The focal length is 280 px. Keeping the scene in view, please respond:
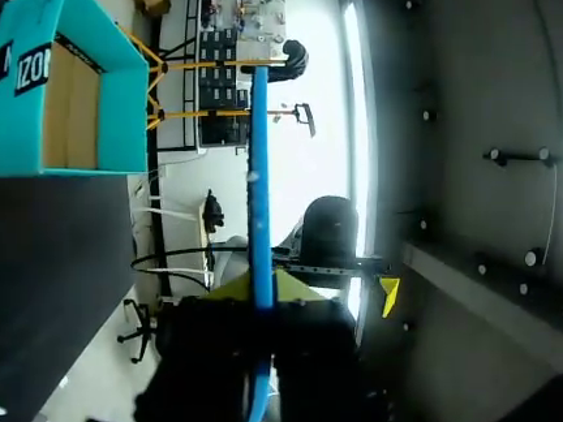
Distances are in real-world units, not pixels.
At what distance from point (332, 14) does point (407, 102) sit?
4.980 feet

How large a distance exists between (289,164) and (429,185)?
5.929 ft

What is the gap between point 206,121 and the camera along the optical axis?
2.540 m

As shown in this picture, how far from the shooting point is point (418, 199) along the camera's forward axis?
3.345 meters

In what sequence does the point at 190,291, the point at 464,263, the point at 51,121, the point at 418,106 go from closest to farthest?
the point at 51,121, the point at 464,263, the point at 418,106, the point at 190,291

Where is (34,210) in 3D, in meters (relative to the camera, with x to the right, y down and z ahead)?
(-0.447, 0.018, 0.350)

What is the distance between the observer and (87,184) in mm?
556

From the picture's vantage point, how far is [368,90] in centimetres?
279.1

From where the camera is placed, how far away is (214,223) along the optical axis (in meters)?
2.827

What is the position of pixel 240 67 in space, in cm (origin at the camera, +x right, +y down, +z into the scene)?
(-38.7, -138.5, 237.1)

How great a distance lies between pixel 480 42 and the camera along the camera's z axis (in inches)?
71.56

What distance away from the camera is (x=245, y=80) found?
2488 millimetres

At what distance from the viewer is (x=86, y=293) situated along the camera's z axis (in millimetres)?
519

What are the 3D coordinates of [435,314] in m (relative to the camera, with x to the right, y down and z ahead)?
(1.961, 1.373, 2.925)

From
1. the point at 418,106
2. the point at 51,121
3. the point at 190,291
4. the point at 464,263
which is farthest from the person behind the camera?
the point at 190,291

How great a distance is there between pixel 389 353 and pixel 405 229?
208.8 centimetres

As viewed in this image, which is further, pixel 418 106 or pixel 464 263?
pixel 418 106

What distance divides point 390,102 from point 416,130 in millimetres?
520

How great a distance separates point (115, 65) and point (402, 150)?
331.3cm

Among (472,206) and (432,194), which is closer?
(472,206)

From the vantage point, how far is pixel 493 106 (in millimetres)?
1938

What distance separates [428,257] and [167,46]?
3.919 meters

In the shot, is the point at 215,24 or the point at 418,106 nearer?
the point at 215,24
